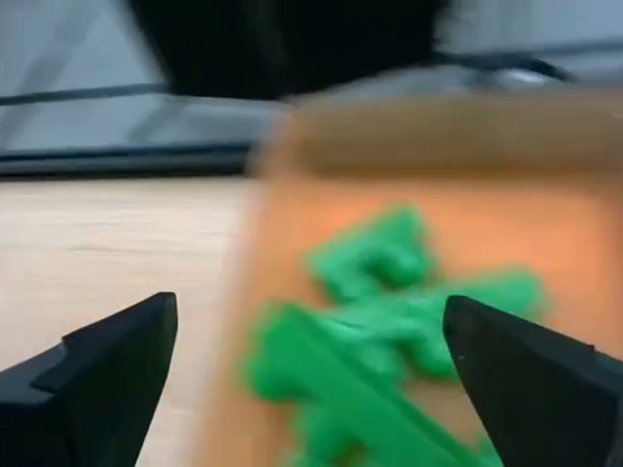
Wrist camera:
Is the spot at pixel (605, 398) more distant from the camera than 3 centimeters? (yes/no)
yes
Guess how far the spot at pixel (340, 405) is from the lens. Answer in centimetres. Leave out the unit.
17.9
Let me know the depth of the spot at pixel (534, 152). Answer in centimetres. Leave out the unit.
23.7
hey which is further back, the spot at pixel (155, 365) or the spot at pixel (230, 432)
spot at pixel (230, 432)
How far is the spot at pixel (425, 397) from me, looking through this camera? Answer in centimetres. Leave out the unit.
20.9
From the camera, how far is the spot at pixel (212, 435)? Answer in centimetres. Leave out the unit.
21.6
